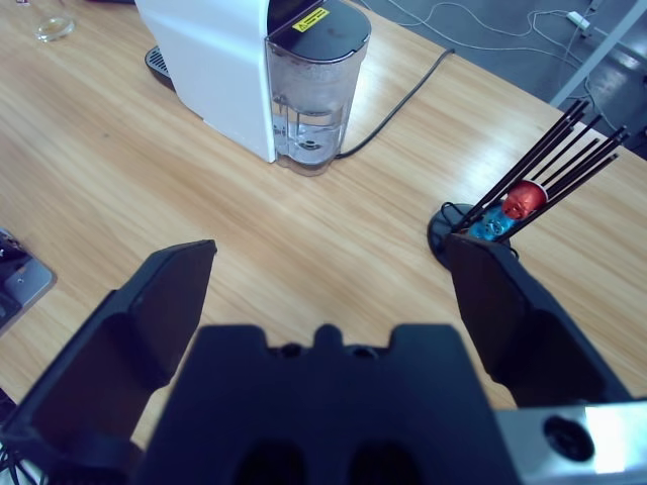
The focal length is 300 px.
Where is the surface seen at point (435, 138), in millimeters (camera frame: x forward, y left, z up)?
(473, -164, 185)

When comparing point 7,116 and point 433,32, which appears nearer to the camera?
point 7,116

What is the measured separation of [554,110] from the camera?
530mm

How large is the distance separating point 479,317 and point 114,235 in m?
0.403

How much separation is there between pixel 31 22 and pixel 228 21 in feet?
1.709

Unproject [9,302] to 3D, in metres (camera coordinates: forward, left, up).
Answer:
(0.297, 0.330, -0.048)

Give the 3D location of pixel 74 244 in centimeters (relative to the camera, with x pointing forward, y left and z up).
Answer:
(34.6, 29.9, 1.4)

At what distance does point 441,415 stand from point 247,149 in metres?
0.437

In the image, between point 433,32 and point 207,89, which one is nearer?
point 207,89

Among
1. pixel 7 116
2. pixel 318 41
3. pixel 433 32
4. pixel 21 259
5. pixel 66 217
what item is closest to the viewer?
pixel 318 41

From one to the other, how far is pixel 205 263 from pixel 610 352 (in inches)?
18.98

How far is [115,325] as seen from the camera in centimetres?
6.8

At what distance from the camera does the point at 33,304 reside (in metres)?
0.314

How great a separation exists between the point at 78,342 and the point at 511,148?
0.576m

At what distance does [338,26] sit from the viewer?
0.940ft

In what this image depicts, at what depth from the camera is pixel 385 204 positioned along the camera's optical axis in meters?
0.416

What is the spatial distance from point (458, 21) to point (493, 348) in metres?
2.553

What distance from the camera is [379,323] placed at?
0.349m

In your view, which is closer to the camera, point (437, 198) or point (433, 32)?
point (437, 198)

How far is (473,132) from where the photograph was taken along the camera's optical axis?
0.487 metres

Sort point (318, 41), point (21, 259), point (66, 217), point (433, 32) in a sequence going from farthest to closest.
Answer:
1. point (433, 32)
2. point (66, 217)
3. point (21, 259)
4. point (318, 41)

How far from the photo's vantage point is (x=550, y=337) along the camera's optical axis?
0.224ft

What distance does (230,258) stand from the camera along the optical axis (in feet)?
1.181
